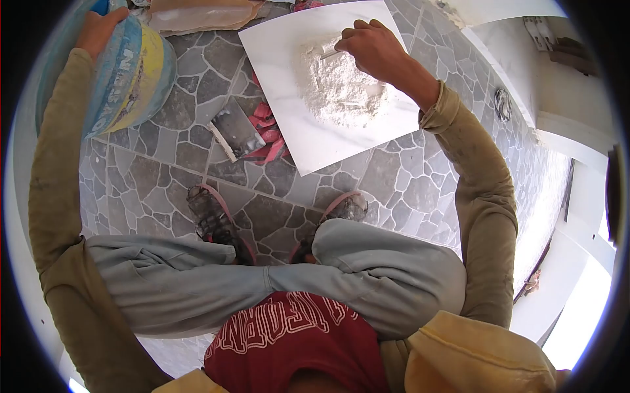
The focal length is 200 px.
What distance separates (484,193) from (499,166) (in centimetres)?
4.7

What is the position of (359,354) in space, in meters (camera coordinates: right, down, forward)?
(0.046, 0.156, 0.153)

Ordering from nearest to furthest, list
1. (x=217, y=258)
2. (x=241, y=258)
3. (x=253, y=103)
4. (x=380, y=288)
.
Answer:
(x=380, y=288) < (x=217, y=258) < (x=253, y=103) < (x=241, y=258)

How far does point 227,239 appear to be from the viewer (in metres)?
0.454

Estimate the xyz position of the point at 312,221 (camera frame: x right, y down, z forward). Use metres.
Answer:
(-0.002, 0.069, 0.571)

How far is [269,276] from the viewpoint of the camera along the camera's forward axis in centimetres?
40.4

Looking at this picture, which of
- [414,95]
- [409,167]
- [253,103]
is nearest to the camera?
[414,95]

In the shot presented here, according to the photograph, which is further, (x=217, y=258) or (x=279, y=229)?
(x=279, y=229)

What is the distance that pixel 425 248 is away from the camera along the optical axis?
9.00 inches

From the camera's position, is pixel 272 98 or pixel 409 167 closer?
pixel 272 98

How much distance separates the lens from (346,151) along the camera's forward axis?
48.8 cm

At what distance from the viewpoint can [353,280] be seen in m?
0.266

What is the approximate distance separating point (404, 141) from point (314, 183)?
0.288 metres

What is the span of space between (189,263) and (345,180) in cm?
42.7

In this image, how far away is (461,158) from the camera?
234 millimetres

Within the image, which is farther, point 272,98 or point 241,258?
point 241,258

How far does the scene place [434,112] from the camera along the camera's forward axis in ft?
0.717

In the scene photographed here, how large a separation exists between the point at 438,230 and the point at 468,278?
23.10 inches

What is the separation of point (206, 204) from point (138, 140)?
0.980 feet

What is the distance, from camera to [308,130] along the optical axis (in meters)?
0.453

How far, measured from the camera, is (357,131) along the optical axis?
1.542 ft

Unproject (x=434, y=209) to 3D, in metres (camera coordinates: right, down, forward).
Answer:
(0.435, 0.045, 0.636)

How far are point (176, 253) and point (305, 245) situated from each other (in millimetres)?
311
